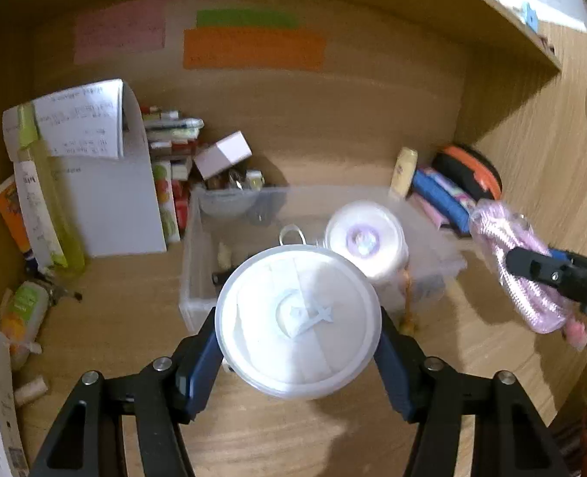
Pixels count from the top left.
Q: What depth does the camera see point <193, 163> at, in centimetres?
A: 32.3 cm.
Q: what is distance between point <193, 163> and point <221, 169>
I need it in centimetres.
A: 4.1 cm.
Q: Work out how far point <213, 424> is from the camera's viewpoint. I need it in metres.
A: 0.157 m.
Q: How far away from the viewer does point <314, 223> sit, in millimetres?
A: 344 mm.
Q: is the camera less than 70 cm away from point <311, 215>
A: Yes.
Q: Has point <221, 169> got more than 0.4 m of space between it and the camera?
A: No.
